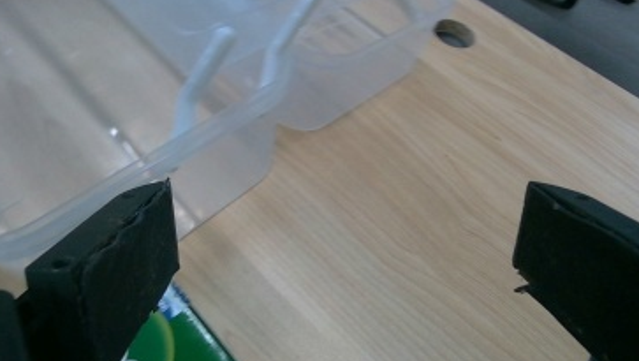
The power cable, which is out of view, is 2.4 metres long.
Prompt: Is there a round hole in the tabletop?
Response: Yes, there is.

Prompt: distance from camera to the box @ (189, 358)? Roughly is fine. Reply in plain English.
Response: The distance from the camera to the box @ (189, 358) is 22 centimetres.

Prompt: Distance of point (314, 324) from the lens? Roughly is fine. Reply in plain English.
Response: Measured from the camera, point (314, 324) is 24 centimetres away.

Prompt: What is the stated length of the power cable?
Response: 2.4 metres.

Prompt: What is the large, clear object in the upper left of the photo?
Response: A plastic container.

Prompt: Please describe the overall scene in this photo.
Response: The photo looks down on a light wood-grain surface, with translucent plastic containerware occupying the upper left. Two dark gripper fingers appear at the left and right sides, and part of a green item with a coloured design is visible at the lower left. A dark grey area can be seen in the upper right corner.

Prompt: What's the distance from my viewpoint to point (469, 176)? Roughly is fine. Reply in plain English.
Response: From the viewpoint of this photo, point (469, 176) is 33 centimetres away.

